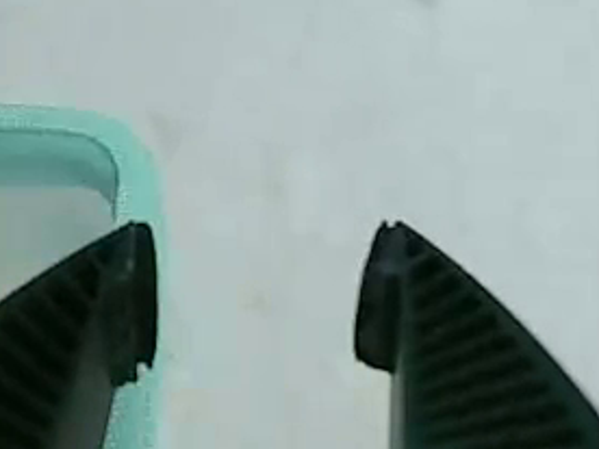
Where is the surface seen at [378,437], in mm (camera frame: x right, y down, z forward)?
(18, 49, 232)

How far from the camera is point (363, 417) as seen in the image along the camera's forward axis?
0.234 m

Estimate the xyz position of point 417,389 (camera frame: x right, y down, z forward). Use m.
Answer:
(0.012, 0.017, 0.107)

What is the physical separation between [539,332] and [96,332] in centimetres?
15.4

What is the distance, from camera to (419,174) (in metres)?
0.274

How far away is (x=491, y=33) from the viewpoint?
0.305 m

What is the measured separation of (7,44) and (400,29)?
0.123 meters

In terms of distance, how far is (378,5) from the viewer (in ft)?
1.019

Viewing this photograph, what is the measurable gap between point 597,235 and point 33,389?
193 millimetres

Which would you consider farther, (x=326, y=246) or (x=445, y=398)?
(x=326, y=246)

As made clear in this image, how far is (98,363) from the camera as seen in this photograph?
0.390 ft

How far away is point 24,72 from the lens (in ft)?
0.959

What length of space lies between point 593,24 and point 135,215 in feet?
0.510

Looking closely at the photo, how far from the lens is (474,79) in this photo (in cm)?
29.4

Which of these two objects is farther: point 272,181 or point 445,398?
point 272,181

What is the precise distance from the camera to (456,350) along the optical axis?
0.113m

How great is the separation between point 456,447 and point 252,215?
6.75 inches

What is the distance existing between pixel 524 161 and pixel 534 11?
6.1cm

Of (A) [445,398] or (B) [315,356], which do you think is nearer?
(A) [445,398]

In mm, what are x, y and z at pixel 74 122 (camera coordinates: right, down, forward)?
(-65, -29, 278)

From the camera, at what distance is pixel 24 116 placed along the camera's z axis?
0.908 ft
